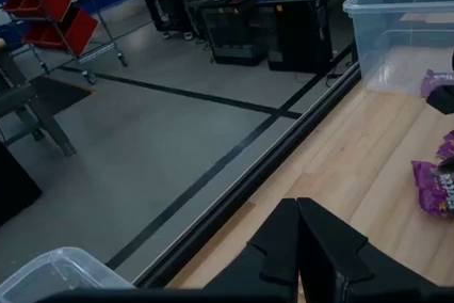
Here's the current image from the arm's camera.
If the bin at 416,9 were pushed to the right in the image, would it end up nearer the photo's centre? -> no
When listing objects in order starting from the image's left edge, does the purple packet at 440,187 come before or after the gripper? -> after
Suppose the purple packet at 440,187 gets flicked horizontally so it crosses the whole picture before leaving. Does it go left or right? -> left
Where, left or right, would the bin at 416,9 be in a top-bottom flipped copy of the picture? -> right
